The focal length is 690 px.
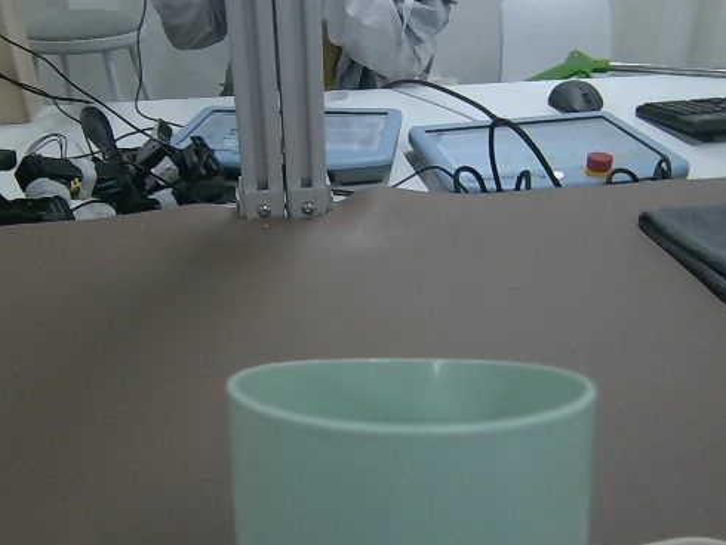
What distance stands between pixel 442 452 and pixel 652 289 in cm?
36.6

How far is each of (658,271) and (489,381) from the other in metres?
0.303

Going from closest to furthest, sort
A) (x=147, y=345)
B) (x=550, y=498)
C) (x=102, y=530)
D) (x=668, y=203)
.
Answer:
1. (x=550, y=498)
2. (x=102, y=530)
3. (x=147, y=345)
4. (x=668, y=203)

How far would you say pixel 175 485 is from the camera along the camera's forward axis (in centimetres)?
29.7

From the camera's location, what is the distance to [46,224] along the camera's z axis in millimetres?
513

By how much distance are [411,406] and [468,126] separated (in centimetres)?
79.5

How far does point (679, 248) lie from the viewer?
0.472 metres

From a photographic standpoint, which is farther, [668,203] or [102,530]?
[668,203]

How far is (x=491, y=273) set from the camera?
455 mm

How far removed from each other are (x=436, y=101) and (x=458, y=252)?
0.694 meters

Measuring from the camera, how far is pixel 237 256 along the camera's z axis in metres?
0.471

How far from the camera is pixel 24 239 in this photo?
49.5 cm

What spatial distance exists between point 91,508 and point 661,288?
0.350m

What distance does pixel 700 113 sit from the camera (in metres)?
1.002

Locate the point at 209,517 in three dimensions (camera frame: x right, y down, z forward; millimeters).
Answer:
(-63, 100, 282)

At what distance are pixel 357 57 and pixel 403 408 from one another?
1.029 m

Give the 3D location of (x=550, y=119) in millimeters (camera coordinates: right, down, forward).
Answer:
(260, -213, 957)

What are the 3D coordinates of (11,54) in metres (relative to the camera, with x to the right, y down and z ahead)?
(-0.528, -0.328, 1.023)

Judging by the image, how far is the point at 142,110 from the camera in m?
1.124

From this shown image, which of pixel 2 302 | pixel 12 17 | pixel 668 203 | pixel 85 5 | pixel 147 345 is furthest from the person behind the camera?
pixel 85 5

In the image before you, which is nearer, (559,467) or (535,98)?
(559,467)

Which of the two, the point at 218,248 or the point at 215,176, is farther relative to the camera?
the point at 215,176

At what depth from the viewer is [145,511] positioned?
28.4 cm
